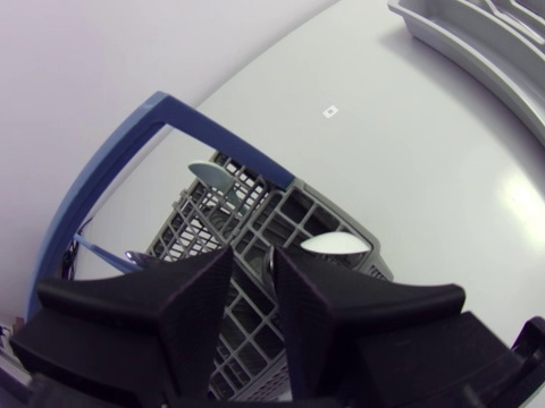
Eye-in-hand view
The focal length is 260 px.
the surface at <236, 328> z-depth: 5.0 in
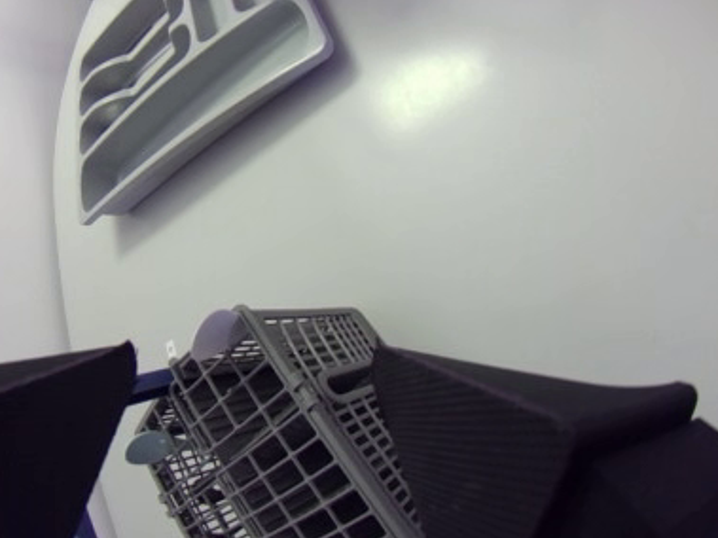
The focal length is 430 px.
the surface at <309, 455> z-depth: 7.6 in
